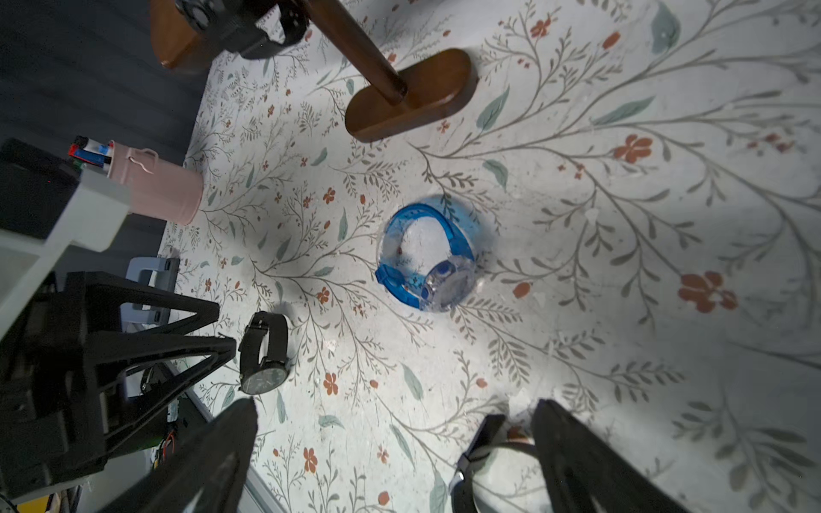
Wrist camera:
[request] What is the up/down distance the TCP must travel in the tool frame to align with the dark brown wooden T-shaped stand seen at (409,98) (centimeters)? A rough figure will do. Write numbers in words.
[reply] nine centimetres up
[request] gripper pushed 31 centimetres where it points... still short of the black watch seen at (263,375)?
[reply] no
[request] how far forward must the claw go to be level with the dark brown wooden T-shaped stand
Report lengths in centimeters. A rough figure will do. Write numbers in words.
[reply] twenty centimetres
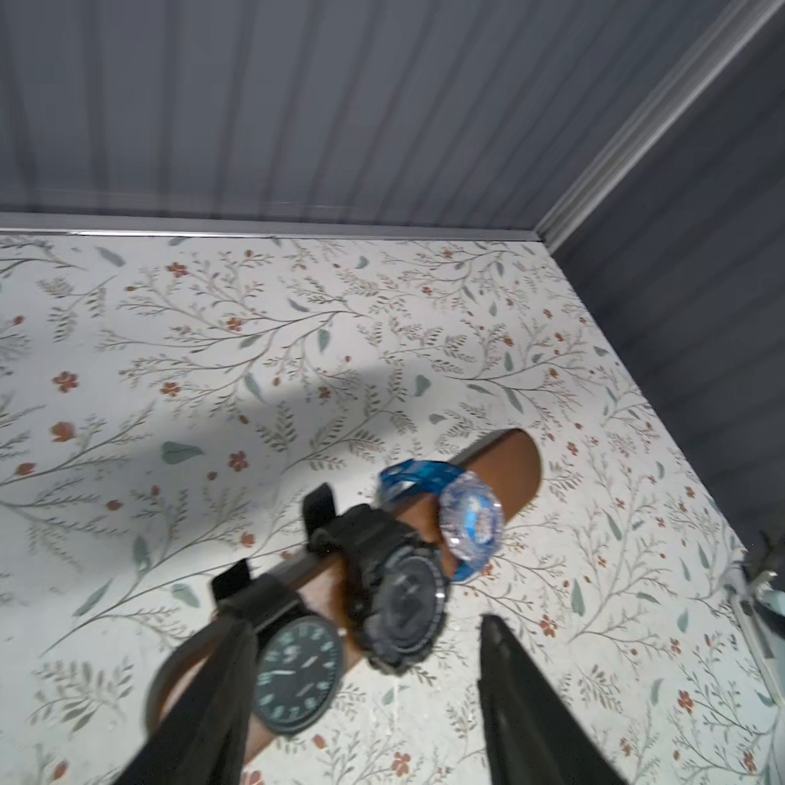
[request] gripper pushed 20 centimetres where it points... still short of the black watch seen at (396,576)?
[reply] no
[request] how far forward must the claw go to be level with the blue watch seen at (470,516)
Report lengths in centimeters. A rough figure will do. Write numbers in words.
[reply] eleven centimetres
